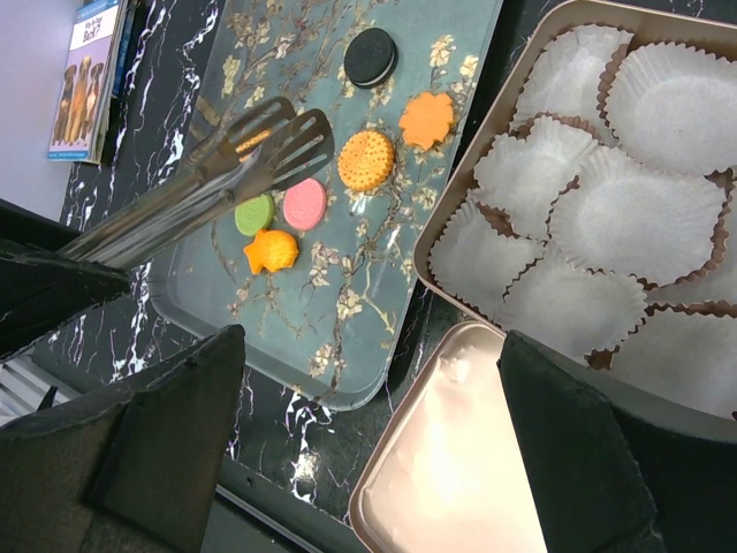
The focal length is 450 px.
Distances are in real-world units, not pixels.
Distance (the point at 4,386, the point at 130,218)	0.64 m.
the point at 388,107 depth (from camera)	0.36 m.
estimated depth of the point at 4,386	0.66 m.
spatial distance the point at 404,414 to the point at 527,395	0.22 m.
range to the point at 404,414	0.33 m.
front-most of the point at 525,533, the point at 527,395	The point at 527,395.
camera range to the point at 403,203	0.35 m.
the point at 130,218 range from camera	0.23 m.
